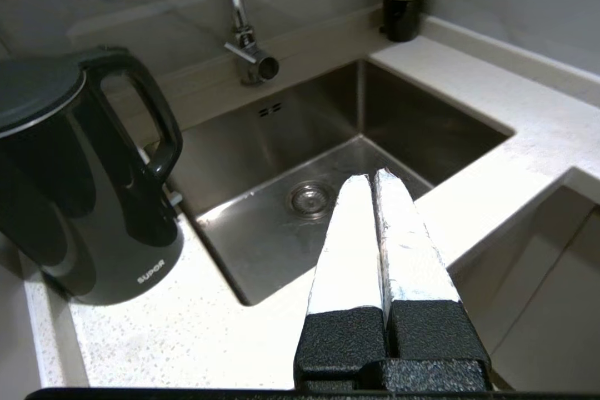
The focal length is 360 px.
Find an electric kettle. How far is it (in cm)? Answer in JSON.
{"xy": [65, 178], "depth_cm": 29.2}
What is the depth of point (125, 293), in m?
0.39
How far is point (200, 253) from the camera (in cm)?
44.3
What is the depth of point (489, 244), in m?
0.47
